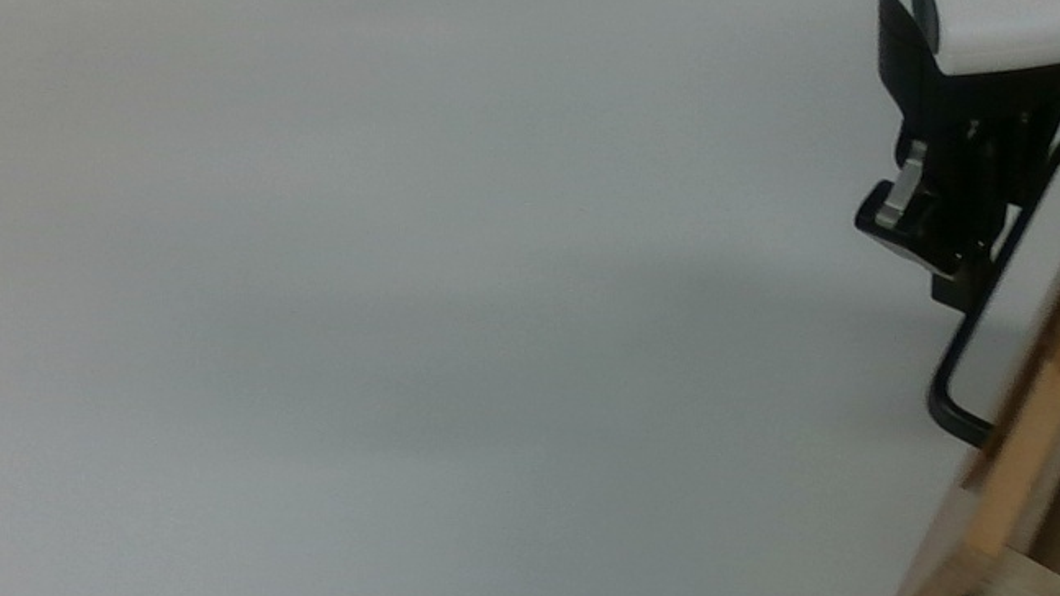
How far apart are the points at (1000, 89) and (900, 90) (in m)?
0.039
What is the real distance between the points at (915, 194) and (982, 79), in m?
0.058
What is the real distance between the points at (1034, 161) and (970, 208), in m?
0.051
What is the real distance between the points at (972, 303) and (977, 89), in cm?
13.9
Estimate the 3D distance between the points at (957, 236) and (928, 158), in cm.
6.4
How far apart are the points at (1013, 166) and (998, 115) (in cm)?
6.3
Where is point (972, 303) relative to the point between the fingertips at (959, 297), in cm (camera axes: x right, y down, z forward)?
0.2, 0.4, -1.4
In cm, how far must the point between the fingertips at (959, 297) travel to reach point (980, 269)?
2.7
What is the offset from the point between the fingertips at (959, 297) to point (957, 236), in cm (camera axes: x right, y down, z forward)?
-1.5, -2.3, -4.6
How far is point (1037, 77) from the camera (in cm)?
55.6
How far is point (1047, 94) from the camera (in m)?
0.565
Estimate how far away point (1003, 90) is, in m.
0.556
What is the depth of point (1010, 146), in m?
0.612
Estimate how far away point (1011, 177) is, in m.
0.624
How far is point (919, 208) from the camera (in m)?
0.601
